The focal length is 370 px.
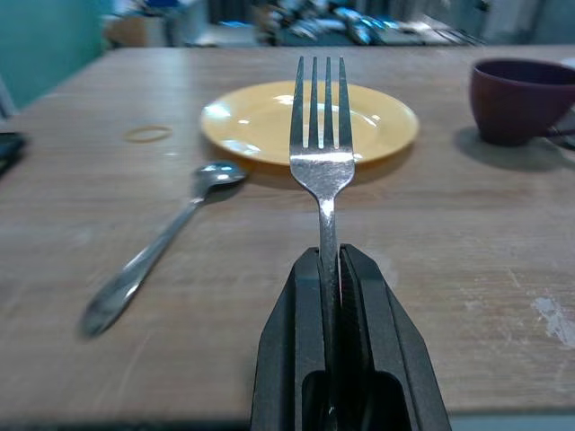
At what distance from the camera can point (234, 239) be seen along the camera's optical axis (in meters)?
0.219

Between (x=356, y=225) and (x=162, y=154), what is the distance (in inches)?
7.20

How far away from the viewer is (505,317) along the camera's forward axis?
0.569ft

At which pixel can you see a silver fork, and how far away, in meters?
(328, 134), 0.152 meters

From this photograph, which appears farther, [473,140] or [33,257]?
[473,140]

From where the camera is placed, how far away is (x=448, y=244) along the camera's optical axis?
215 millimetres

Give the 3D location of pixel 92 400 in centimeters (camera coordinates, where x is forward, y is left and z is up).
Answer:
(14.3, 7.7, -7.4)

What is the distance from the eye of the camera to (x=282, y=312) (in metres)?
0.077

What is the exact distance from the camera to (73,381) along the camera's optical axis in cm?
14.9

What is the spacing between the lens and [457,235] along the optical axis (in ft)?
0.724

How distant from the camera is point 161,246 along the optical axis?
211 millimetres

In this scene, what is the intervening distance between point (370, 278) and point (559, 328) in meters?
0.143

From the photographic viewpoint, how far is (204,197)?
0.842 feet

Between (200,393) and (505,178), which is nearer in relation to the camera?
(200,393)

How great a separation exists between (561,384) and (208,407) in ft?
0.465

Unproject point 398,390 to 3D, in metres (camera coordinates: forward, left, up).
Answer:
(0.064, -0.019, -0.031)

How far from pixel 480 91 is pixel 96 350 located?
33.0 centimetres

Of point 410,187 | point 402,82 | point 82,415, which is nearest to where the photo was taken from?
point 82,415
